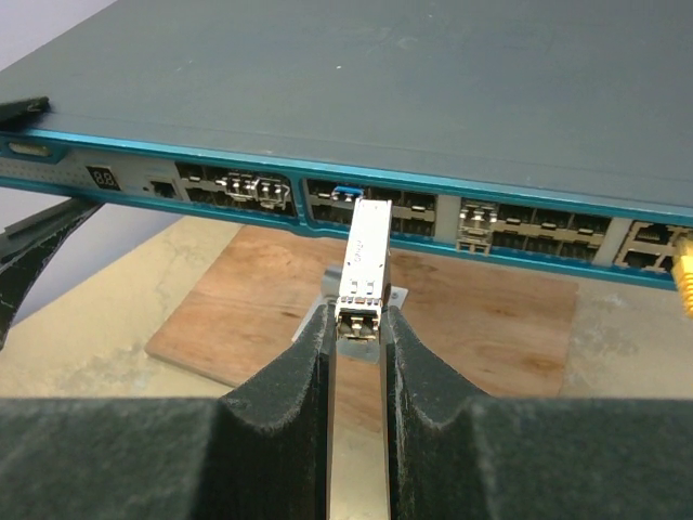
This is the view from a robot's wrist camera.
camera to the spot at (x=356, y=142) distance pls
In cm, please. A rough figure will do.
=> 21 cm.
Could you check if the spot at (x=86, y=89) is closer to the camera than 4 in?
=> Nope.
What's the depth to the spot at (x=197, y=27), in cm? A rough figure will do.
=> 32 cm.
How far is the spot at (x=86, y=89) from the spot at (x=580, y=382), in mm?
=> 447 mm.
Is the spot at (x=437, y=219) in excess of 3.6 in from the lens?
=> Yep.
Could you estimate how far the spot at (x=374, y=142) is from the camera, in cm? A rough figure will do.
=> 21 cm.
